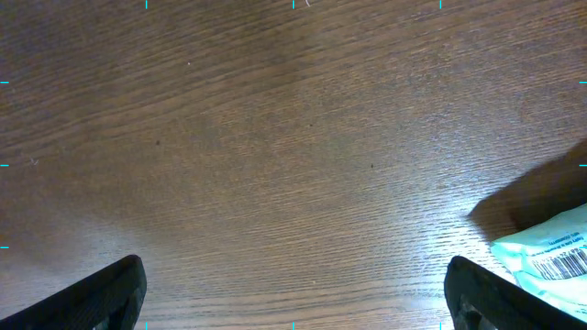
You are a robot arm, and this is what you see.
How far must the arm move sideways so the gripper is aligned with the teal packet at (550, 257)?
13.6 cm to the right
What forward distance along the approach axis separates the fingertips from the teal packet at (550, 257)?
5.0 cm
